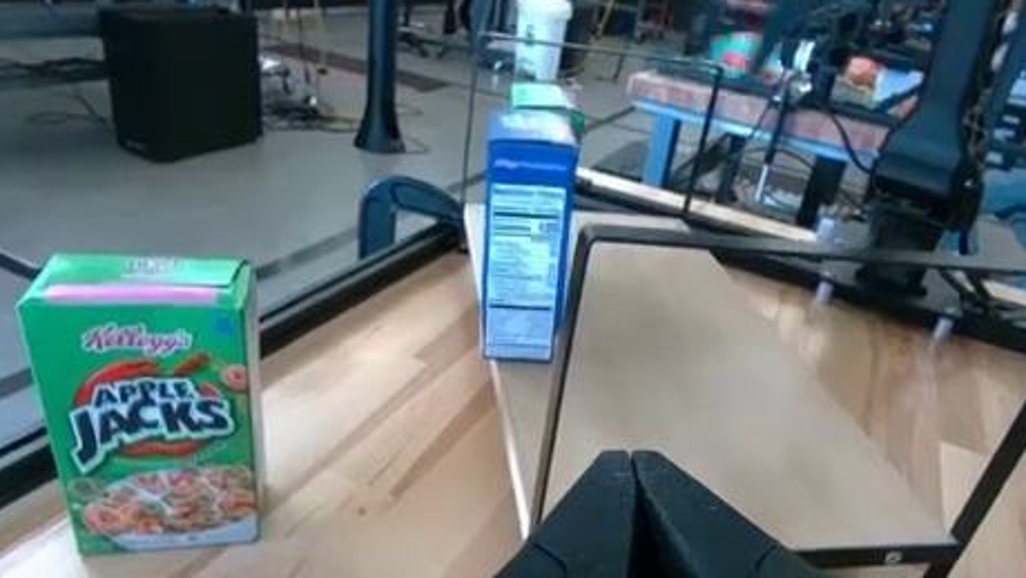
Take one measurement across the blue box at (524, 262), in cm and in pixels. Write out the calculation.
True span: about 13.3 cm
Endpoints: (518, 359), (535, 110)
Span in the image = sqrt((535 - 518)^2 + (359 - 110)^2) = 250 px
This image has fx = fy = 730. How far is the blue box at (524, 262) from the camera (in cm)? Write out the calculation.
Depth = focal length * true span / span in the image = 730 * 13.3 / 250 = 38.8 cm
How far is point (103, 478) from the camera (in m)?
0.287
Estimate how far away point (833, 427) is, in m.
0.397
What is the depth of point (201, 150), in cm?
334.6
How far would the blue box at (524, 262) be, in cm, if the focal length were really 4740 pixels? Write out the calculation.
Depth = focal length * true span / span in the image = 4740 * 13.3 / 250 = 252.2 cm
